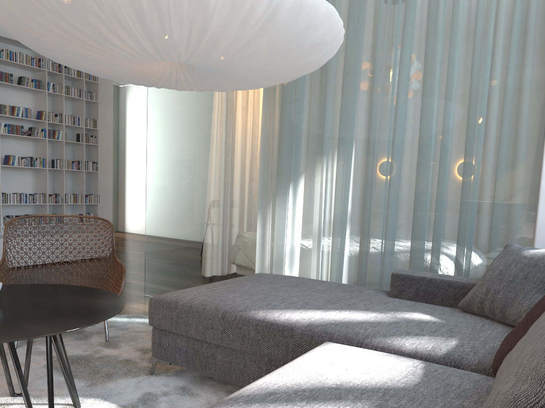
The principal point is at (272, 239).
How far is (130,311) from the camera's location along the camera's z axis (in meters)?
3.52

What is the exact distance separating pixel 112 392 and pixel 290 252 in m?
1.50

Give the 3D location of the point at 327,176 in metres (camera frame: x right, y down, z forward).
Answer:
(0.35, -0.40, 3.01)

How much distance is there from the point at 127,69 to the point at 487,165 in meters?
1.86

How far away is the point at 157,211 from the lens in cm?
387

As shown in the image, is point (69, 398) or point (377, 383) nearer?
point (377, 383)

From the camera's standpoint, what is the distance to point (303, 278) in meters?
2.78

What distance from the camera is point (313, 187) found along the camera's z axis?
3064 millimetres

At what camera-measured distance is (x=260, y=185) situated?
130 inches

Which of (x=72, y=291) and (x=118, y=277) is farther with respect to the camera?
(x=118, y=277)

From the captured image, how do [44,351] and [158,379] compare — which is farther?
[44,351]

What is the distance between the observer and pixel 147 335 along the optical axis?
2.94 meters

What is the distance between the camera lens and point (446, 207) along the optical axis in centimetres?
262

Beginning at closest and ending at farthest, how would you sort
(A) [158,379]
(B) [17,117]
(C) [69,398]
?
(C) [69,398]
(A) [158,379]
(B) [17,117]

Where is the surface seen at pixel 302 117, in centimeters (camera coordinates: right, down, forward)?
(19, -80, 308)

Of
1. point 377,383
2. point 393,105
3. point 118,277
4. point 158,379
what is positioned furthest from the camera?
point 118,277

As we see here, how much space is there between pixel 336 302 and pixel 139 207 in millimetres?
7250

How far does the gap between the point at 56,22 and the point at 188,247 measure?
2242 millimetres

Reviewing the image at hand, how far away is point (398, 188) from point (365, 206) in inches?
8.9

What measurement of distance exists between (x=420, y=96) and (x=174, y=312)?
179 cm

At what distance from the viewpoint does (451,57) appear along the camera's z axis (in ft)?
8.37

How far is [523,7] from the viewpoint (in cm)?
235

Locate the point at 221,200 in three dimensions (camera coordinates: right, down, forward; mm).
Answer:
(-381, -288, 3494)
